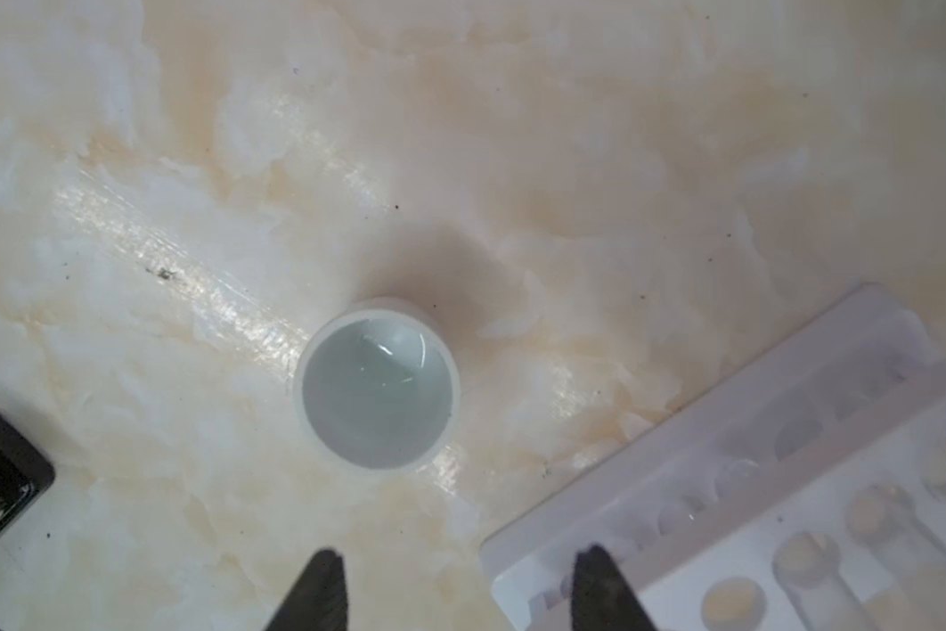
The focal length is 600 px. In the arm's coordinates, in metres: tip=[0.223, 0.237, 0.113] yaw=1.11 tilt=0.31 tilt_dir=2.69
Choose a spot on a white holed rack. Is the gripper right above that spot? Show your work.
White holed rack: pixel (753, 540)
Where the gripper would land: (449, 399)
Gap right in the picture ≈ 0.079 m
Gap up in the picture ≈ -0.031 m
Picture right, in the arm's axes = (cos(yaw), sin(yaw)) = (cos(1.11), sin(1.11)) = (0.445, 0.896)
Picture up, in the arm's axes = (-sin(yaw), cos(yaw)) = (-0.896, 0.445)
Move = gap right * picture right + gap up * picture up = 0.079 * (0.445, 0.896) + (-0.031) * (-0.896, 0.445) = (0.063, 0.057) m
New position = tip + move = (0.223, 0.237) + (0.063, 0.057) = (0.286, 0.294) m
Distance to move = sqrt(0.063^2 + 0.057^2) = 0.085 m
Lined up (within 0.02 m)? 0.085 >= 0.02, so no
